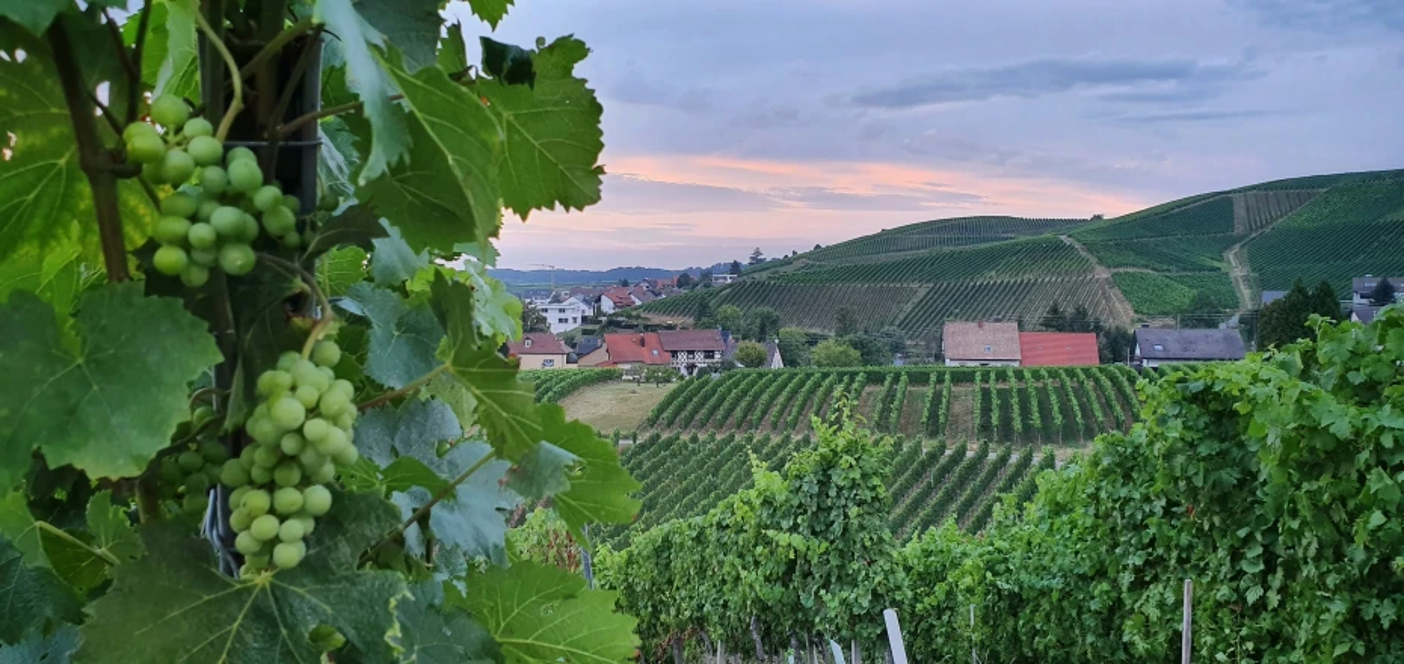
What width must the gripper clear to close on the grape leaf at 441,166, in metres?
The true width of the grape leaf at 441,166 is 0.113 m.
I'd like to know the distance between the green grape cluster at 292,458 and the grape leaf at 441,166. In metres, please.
The straight-line distance between the green grape cluster at 292,458 and the grape leaf at 441,166 is 0.203 m.
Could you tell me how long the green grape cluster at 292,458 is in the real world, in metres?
In the real world, the longest dimension of the green grape cluster at 292,458 is about 0.148 m.
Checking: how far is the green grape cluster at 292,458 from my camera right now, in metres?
The range from the camera to the green grape cluster at 292,458 is 0.724 m.
